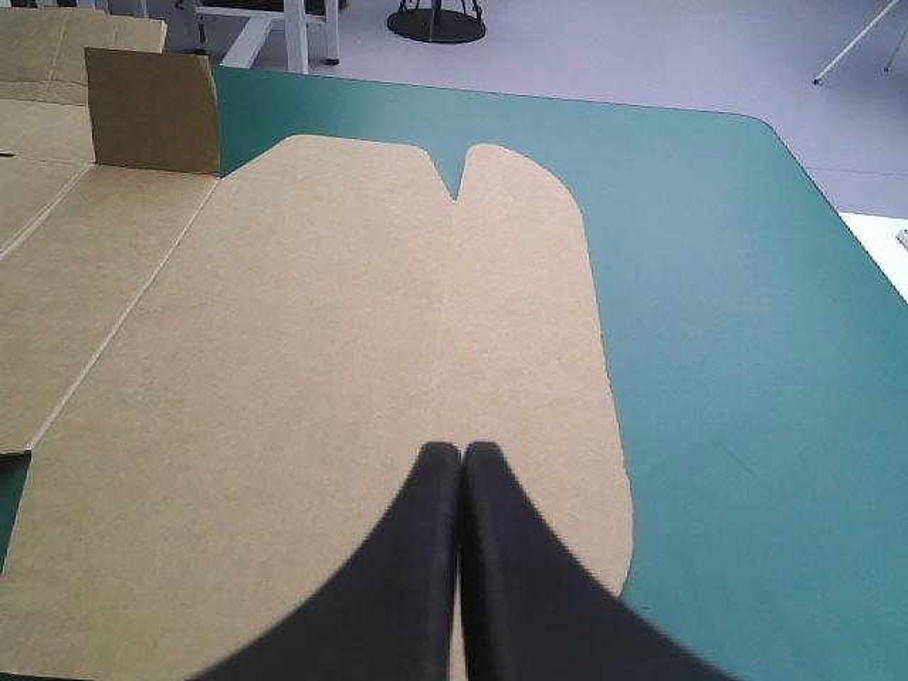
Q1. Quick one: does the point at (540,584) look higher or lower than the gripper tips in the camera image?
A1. In the camera image, the point at (540,584) appears lower than the gripper tips.

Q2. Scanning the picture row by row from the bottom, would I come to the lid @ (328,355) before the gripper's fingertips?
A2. No.

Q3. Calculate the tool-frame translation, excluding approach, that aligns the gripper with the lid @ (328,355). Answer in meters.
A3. Shift 0.071m to the left and 0.088m down.

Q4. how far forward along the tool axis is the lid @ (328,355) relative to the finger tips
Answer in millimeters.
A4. About 249mm.

